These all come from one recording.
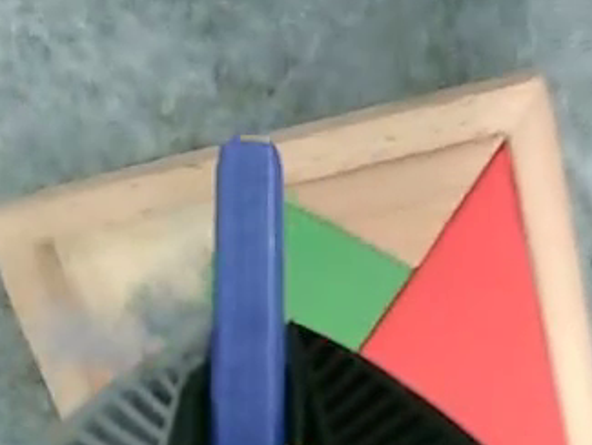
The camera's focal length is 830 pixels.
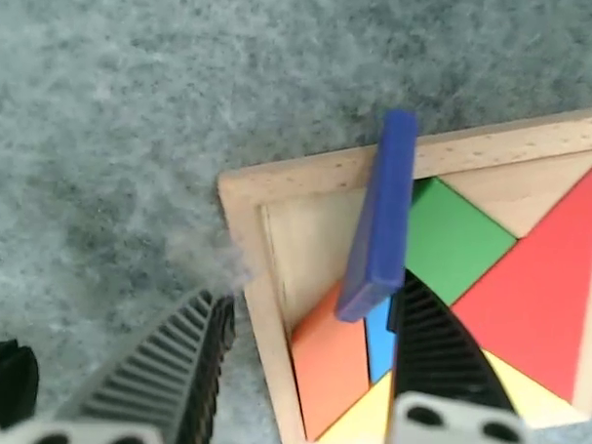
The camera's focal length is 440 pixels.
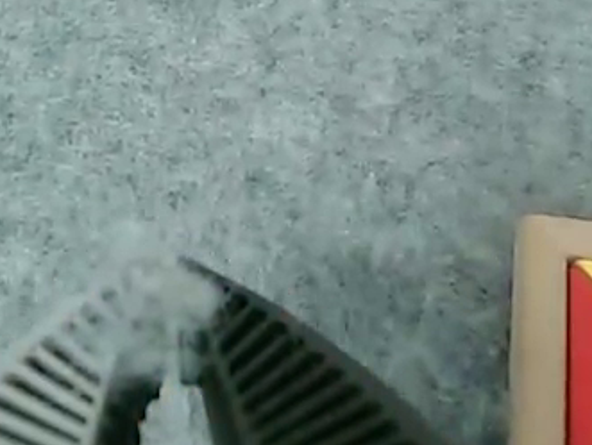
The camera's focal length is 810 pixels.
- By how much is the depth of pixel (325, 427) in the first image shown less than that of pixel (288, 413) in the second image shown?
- 58 millimetres.
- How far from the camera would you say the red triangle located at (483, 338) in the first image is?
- About 175 millimetres.
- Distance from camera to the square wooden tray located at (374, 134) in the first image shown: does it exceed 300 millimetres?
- No.
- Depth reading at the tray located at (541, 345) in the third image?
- About 177 millimetres.
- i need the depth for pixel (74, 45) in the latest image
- About 197 millimetres.
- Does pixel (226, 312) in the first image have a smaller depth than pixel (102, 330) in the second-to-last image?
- Yes.
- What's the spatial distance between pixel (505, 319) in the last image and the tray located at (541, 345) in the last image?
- About 11 millimetres.
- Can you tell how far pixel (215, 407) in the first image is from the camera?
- About 106 millimetres.
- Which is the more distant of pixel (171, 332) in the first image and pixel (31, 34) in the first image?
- Pixel (171, 332) in the first image.
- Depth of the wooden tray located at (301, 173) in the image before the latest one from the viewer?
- About 124 millimetres.
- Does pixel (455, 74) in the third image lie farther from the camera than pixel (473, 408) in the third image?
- Yes.
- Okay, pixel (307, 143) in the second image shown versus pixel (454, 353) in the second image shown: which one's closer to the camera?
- Pixel (454, 353) in the second image shown.
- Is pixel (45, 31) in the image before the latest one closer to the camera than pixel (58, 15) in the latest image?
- Yes.
